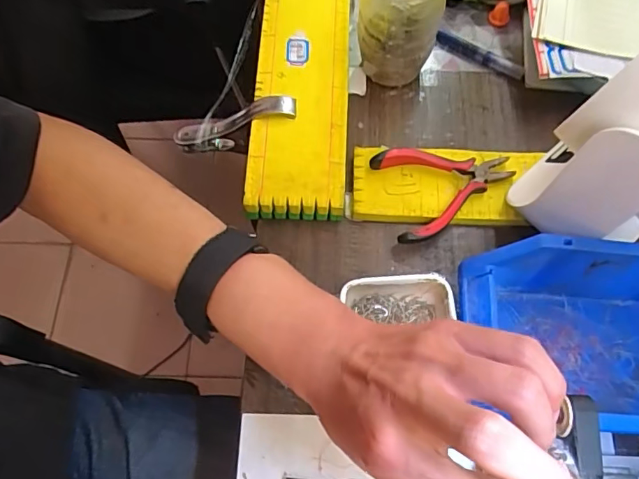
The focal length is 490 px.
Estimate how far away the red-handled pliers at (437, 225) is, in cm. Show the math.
Edges: (371, 170), (512, 170)
True size parallel to the image plane ≈ 11.6 cm
Size in pixels = 512 − 371 = 141 px
Distance = focal length × true size ÷ size in pixels = 490 × 11.6 ÷ 141 = 40.3 cm
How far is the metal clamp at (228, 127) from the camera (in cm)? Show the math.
Edges: (178, 146), (296, 102)
True size parallel to the image plane ≈ 11.2 cm
Size in pixels = √((296 − 178)² + (146 − 102)²) = 126 px
Distance = focal length × true size ÷ size in pixels = 490 × 11.2 ÷ 126 = 43.6 cm
